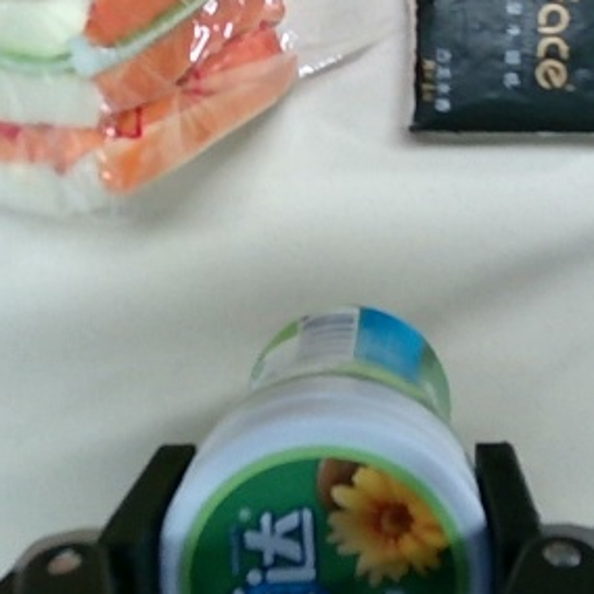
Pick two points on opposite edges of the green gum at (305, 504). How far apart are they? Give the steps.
Actual span ≈ 4.8 cm
Endpoints: (172, 504), (480, 504)
Span in the image = 480 − 172 = 308 px
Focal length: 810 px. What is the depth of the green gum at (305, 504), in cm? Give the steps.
Depth = focal length × actual span / span in the image = 810 × 4.8 / 308 = 12.6 cm
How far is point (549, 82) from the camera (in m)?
0.235
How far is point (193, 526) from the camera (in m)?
0.124
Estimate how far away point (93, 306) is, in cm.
27.1
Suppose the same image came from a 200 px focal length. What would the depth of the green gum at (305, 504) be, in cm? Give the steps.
Depth = focal length × actual span / span in the image = 200 × 4.8 / 308 = 3.1 cm
